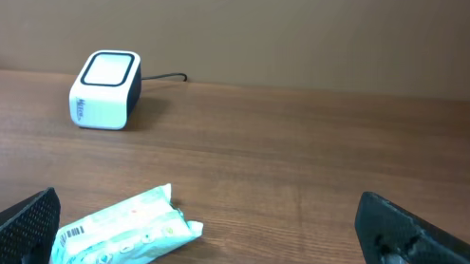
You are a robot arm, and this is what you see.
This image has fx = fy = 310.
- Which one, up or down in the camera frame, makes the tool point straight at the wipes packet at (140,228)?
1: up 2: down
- 2
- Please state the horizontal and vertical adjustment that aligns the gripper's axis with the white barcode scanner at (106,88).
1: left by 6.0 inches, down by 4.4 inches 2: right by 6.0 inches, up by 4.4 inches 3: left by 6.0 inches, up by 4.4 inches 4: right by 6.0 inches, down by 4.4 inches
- 1
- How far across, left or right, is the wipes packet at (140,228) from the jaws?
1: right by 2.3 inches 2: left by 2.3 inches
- 2
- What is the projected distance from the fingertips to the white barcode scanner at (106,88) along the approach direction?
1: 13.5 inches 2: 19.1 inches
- 1
